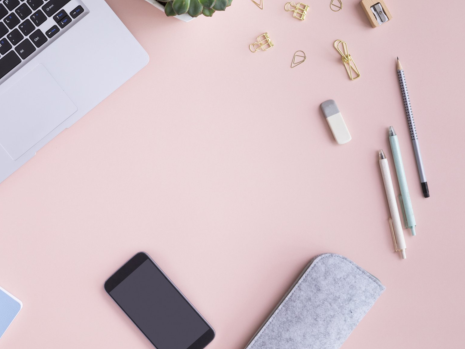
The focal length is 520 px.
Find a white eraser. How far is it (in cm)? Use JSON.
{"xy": [336, 122], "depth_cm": 65.7}
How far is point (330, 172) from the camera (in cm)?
67.3
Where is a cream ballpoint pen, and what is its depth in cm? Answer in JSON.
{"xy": [392, 207], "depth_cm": 66.7}
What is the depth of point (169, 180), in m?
0.668
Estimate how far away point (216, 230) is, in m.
0.674
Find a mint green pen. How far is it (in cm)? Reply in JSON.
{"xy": [402, 183], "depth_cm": 66.5}
